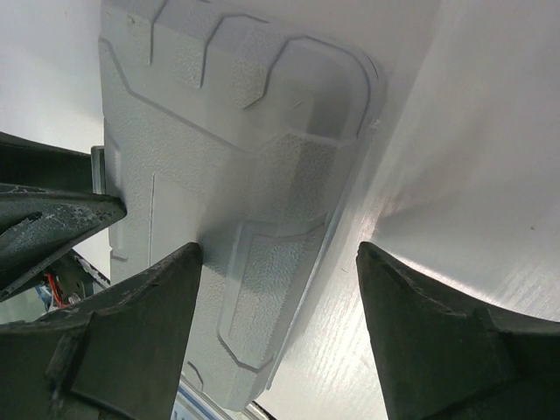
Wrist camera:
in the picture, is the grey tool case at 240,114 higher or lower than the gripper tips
Higher
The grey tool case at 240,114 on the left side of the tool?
Yes
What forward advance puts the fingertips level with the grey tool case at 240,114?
1.4 centimetres
